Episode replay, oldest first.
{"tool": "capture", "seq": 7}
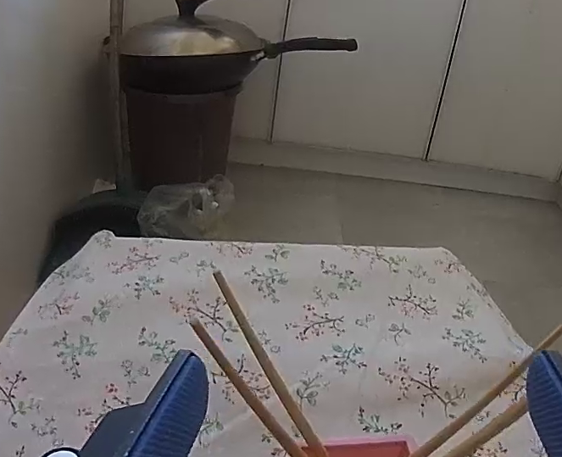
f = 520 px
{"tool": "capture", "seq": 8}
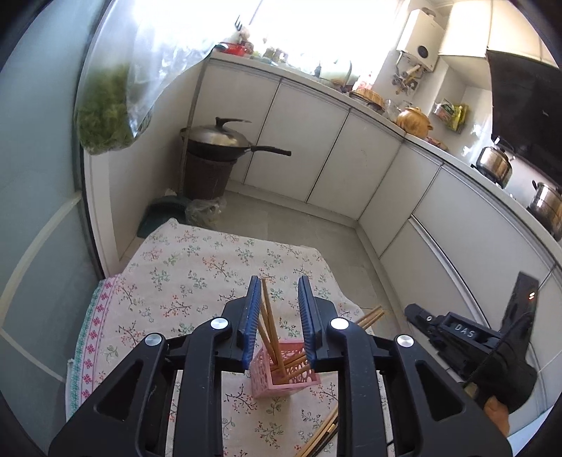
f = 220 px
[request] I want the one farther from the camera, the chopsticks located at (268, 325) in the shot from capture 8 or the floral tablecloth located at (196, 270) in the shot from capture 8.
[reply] The floral tablecloth
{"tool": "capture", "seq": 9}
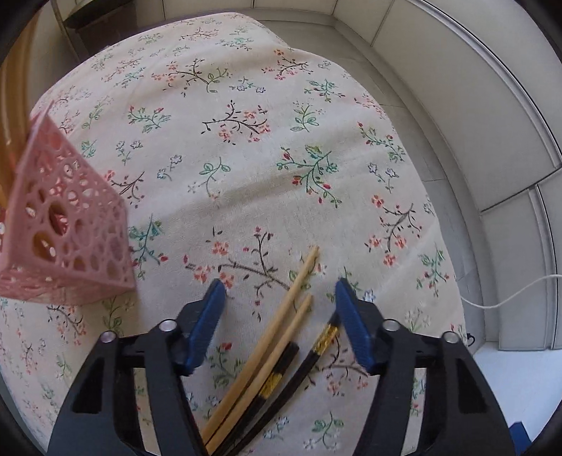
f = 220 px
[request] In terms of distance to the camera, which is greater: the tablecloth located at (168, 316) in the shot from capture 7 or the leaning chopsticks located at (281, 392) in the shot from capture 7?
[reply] The tablecloth
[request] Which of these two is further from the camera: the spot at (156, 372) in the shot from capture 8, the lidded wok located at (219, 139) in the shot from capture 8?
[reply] The lidded wok located at (219, 139) in the shot from capture 8
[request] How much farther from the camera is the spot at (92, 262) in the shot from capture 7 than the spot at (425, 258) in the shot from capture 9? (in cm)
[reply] 42.5 cm
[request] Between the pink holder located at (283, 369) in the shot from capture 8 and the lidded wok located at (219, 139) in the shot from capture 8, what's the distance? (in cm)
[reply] 84.2 cm
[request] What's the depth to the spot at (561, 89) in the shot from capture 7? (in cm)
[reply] 118.2 cm
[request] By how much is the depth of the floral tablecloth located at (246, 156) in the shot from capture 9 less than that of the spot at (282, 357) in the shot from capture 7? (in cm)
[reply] 32.1 cm
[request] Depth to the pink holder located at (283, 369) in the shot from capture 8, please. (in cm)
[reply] 27.7 cm
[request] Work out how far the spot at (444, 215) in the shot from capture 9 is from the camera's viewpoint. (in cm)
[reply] 49.4 cm
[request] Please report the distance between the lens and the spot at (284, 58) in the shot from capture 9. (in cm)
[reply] 19.5 cm
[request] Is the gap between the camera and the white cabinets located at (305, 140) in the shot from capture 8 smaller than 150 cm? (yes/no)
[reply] Yes
